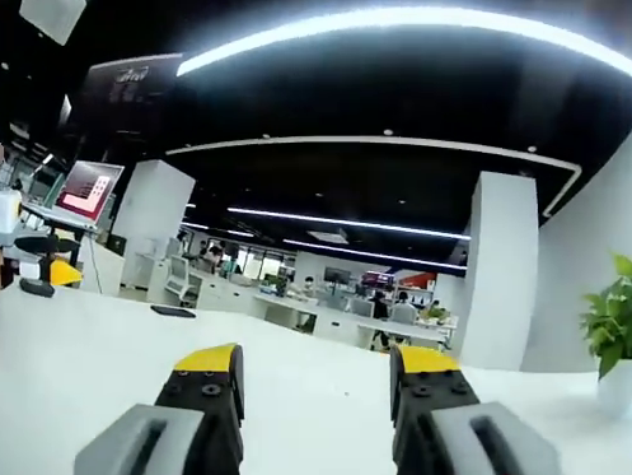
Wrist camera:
What is the distance between the camera and the spot at (341, 37)? Reply in plain English.
Answer:
It's about 1.91 meters away.
Determine the distance from the spot at (460, 220) to the spot at (274, 217). Reply in plain English.
Answer:
About 3.49 meters, straight-line.
Please report the distance between the lens and the spot at (341, 336). Reply in plain English.
Answer:
Looks like 2.50 meters.
Compare the spot at (230, 417) with the spot at (460, 220): which one is closer to the camera? Reply in plain English.
Answer:
Pretty sure it's the spot at (230, 417).
For the spot at (129, 201) and the spot at (368, 400), which is farther from the camera? Reply in plain English.
Answer:
The spot at (129, 201) lies farther out.
